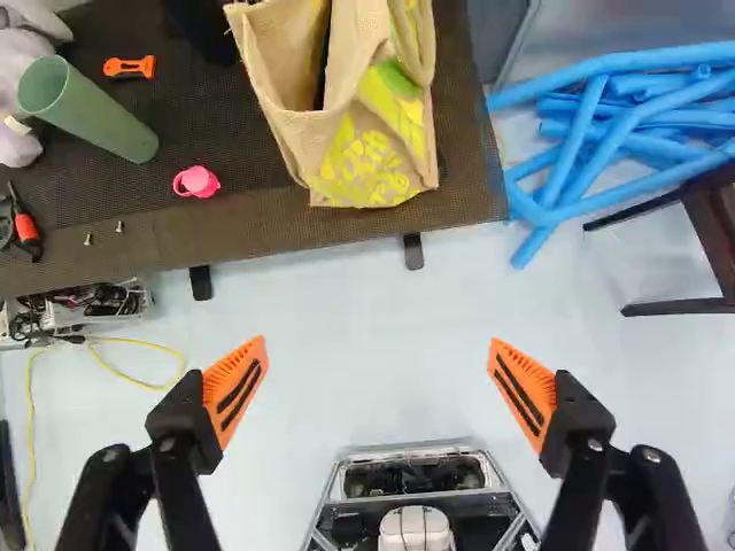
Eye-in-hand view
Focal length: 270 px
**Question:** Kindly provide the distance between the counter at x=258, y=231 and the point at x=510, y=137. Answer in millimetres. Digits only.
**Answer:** 1088

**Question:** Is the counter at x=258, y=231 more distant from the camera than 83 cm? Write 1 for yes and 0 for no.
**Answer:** 0

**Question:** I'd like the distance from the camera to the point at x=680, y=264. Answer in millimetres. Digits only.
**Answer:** 1046

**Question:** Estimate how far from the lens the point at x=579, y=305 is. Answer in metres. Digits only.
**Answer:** 1.058

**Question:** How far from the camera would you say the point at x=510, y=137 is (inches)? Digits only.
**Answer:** 43.3

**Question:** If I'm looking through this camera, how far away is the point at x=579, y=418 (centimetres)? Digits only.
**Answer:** 11.5

